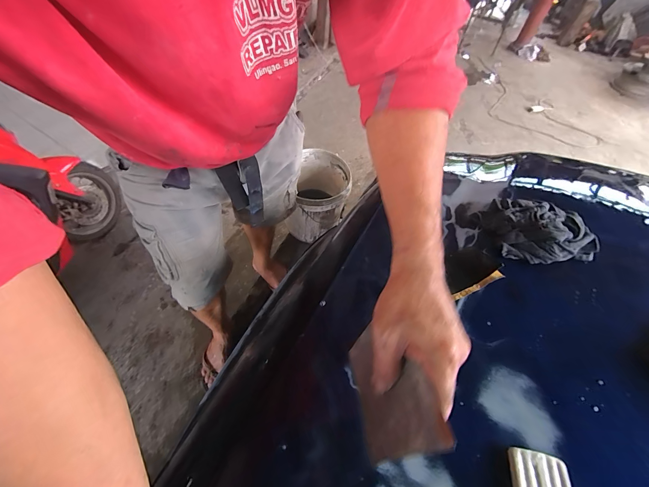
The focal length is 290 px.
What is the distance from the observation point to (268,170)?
59.5 cm

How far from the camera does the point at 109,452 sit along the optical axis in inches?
7.73

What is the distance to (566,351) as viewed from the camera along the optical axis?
1.236ft

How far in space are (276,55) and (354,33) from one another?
0.269 ft

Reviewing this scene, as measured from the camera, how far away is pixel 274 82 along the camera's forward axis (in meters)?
0.275

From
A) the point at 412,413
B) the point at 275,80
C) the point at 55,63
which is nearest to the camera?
the point at 55,63

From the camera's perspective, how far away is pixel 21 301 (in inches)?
6.25

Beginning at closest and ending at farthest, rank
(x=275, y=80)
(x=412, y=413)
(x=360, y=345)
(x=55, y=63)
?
(x=55, y=63)
(x=412, y=413)
(x=275, y=80)
(x=360, y=345)

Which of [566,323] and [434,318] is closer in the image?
[434,318]

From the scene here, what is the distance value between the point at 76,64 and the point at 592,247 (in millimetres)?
672

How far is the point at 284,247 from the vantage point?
143.1cm

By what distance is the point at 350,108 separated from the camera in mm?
2629

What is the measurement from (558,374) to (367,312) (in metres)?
0.243

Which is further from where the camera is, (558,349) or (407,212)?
(558,349)

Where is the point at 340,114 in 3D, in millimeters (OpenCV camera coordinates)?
(141, -1163, 2616)

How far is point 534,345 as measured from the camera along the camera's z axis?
0.380 meters

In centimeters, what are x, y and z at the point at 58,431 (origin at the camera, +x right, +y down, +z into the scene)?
(-15.6, 11.0, 17.0)

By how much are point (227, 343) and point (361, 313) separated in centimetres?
77.5

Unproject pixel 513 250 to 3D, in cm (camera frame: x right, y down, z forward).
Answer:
(30.7, 1.1, 47.2)

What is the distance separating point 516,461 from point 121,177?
0.664 meters

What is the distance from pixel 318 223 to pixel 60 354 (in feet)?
3.524

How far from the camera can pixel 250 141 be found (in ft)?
1.157
